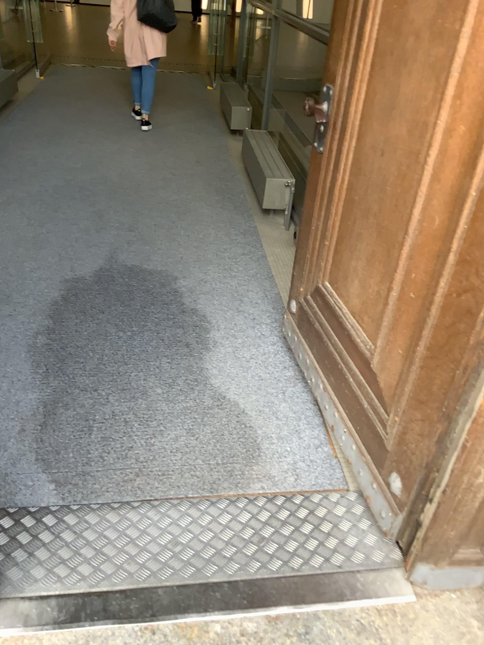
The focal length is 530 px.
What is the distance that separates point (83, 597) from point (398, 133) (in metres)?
1.45

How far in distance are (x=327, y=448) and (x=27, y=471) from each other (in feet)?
3.40

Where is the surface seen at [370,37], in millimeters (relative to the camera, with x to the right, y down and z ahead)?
(353, -783, 1479)

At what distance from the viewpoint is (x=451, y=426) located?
4.08ft

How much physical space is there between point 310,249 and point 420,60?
86 cm

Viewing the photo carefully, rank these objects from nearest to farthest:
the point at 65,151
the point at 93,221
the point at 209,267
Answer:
the point at 209,267
the point at 93,221
the point at 65,151

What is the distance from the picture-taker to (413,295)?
136cm

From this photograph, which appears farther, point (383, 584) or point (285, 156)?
point (285, 156)

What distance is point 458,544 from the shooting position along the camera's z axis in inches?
54.9

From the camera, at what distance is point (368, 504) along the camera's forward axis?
1.69 metres

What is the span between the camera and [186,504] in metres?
1.70

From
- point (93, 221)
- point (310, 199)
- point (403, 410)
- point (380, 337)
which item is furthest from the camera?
point (93, 221)

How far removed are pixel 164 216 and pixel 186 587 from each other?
259cm

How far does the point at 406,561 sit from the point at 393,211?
3.17 ft

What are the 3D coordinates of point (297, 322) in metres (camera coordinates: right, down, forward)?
(0.23, 0.01, 2.26)

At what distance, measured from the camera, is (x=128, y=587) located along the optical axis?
4.63 ft

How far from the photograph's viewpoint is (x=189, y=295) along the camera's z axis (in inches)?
109

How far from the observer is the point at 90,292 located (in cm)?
271

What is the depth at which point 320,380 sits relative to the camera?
2023mm

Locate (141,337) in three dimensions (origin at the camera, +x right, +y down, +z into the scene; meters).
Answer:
(-0.46, 0.08, 2.44)

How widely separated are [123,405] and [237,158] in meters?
3.25

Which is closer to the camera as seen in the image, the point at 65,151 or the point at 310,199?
the point at 310,199
